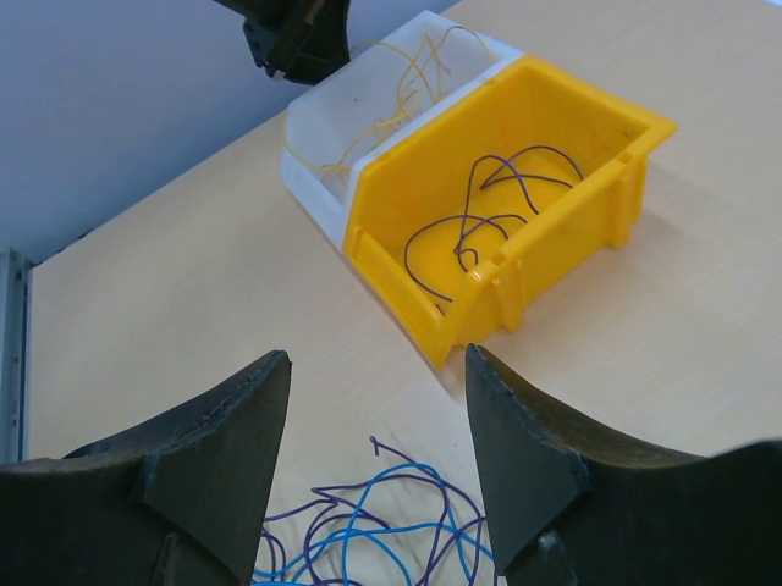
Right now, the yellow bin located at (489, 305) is 139 millimetres from the gripper tips.
